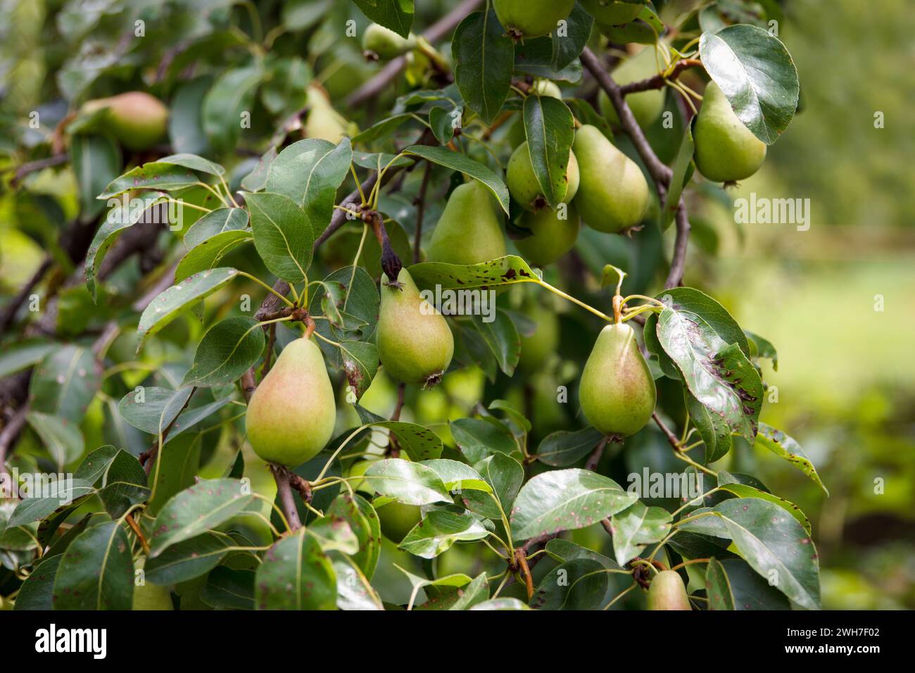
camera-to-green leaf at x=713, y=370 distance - 80.2 centimeters
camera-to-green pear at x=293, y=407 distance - 74.8 centimeters
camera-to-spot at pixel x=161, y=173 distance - 88.5 centimeters
